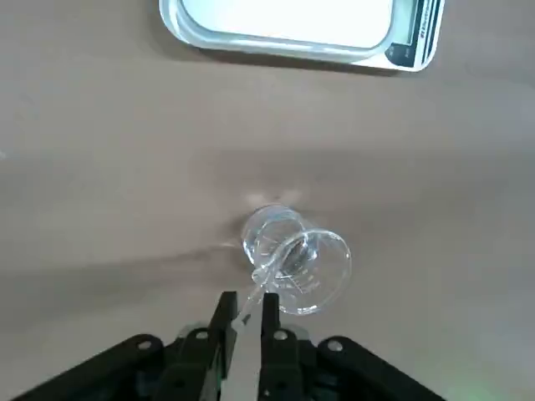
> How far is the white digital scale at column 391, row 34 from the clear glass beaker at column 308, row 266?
18 cm
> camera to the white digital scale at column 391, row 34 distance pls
22 cm
